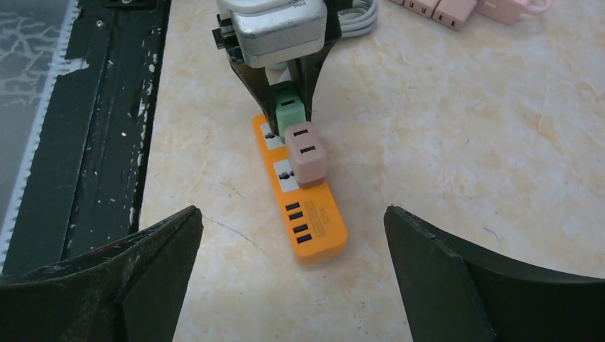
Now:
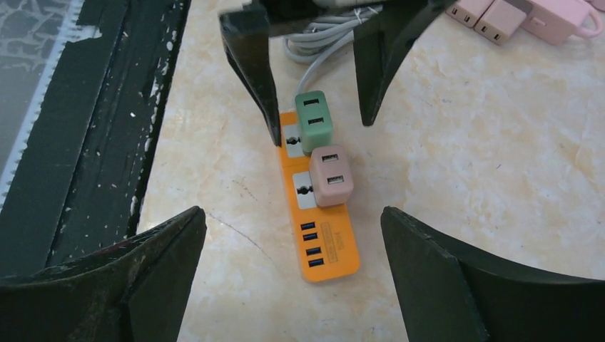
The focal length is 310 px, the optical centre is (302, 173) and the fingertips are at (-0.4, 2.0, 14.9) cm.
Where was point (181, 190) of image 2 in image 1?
[174, 197]
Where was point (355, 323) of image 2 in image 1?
[346, 300]
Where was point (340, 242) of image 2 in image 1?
[325, 217]
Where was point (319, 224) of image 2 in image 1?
[303, 203]
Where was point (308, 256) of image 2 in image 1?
[296, 233]
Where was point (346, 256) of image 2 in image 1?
[332, 229]
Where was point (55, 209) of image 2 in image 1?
[61, 227]
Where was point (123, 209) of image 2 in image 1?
[122, 220]
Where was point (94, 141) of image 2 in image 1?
[91, 162]
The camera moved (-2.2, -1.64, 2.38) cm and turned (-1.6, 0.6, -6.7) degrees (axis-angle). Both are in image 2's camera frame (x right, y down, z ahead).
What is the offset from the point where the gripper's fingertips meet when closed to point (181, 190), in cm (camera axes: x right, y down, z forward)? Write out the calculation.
In image 1: (174, 197)
Lens distortion: small
Corrected for the turn = (174, 197) rotated by (1.6, -0.6, 6.7) degrees = (169, 173)
Disparity in y = 173 - 190 = -17 px
Pixels from centre = 173 - 173 = 0 px
Depth = (focal length × move down - pixels from centre × move ahead) / disparity = (310 × (-1.64) - 0 × 2.38) / (-17) = (-508.4 - 0) / (-17) = -508.4 / (-17) = 29.9 cm
Right of the camera = (x - centre x) × depth / focal length = (181 - 302) × 29.9 / 310 = -11.7 cm
Down from the camera = (y - centre y) × depth / focal length = (190 - 173) × 29.9 / 310 = 1.6 cm
Offset = (right, down, depth) - fingertips = (-11.7, 1.6, 29.9) - (-0.4, 2.0, 14.9) = (-11.3, -0.4, 15.0) cm
Would the fingertips close on that exact spot? no
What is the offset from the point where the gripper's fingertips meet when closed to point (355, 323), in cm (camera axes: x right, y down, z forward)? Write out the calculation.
In image 1: (346, 300)
Lens distortion: small
Corrected for the turn = (346, 300) rotated by (1.6, -0.6, 6.7) degrees = (328, 294)
Disparity in y = 294 - 323 = -29 px
Pixels from centre = 294 - 173 = 121 px
Depth = (focal length × move down - pixels from centre × move ahead) / disparity = (310 × (-1.64) - 121 × 2.38) / (-29) = (-508.4 - 287.98) / (-29) = -796.38 / (-29) = 27.5 cm
Right of the camera = (x - centre x) × depth / focal length = (355 - 302) × 27.5 / 310 = 4.7 cm
Down from the camera = (y - centre y) × depth / focal length = (323 - 173) × 27.5 / 310 = 13.3 cm
Offset = (right, down, depth) - fingertips = (4.7, 13.3, 27.5) - (-0.4, 2.0, 14.9) = (5.1, 11.3, 12.6) cm
Would the fingertips close on that exact spot? no
